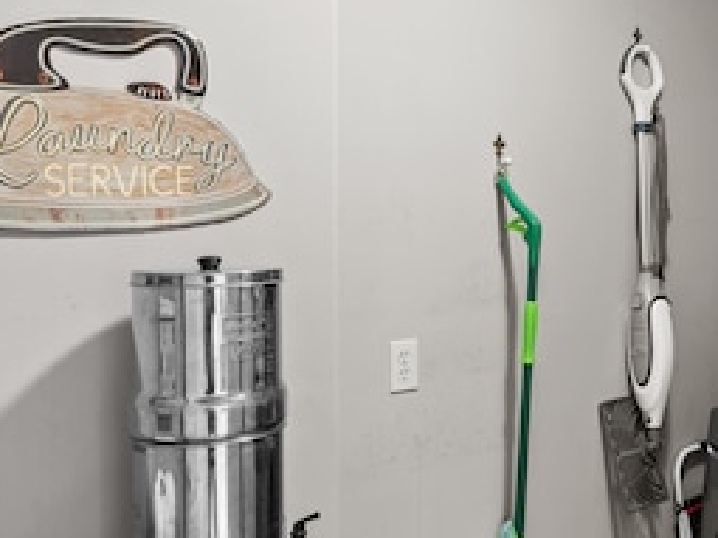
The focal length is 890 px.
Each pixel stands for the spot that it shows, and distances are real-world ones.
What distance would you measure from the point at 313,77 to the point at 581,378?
117 centimetres

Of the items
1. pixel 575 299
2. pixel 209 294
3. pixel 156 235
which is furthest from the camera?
pixel 575 299

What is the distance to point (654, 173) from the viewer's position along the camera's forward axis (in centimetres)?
244

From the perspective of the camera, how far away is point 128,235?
1522 millimetres

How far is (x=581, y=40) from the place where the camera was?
2.31 m

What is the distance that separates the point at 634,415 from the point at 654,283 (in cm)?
38

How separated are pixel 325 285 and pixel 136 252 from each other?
0.34 m

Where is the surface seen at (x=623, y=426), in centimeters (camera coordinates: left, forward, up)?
(-74, 243, -44)

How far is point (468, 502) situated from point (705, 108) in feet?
4.49

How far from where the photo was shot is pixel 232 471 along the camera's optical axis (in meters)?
1.33

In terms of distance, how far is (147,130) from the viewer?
152cm

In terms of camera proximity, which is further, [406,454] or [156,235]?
[406,454]

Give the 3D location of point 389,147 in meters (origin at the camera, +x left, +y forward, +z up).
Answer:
(-0.08, 2.04, 0.28)

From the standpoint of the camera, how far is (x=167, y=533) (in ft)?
4.39

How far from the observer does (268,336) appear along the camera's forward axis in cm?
135

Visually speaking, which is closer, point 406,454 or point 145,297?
point 145,297

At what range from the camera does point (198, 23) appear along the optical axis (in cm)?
157

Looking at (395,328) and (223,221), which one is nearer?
(223,221)

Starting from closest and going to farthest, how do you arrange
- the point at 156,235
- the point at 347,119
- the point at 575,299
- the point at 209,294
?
the point at 209,294 → the point at 156,235 → the point at 347,119 → the point at 575,299

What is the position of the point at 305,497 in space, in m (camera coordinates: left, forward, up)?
(0.08, 1.71, -0.41)

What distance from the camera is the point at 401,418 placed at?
6.89ft

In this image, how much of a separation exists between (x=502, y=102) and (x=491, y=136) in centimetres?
9

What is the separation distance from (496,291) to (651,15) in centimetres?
96
